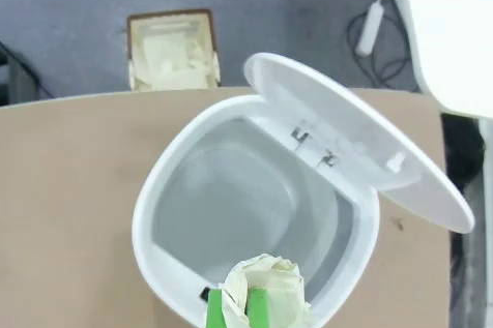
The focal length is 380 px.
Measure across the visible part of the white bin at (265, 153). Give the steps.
True size: about 12.9 cm
Edges: (186, 127), (354, 284)
Apparent size = sqrt((354 - 186)^2 + (284 - 127)^2) = 230 px
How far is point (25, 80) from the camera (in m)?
0.926
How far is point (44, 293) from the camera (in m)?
0.297
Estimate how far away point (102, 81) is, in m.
1.127
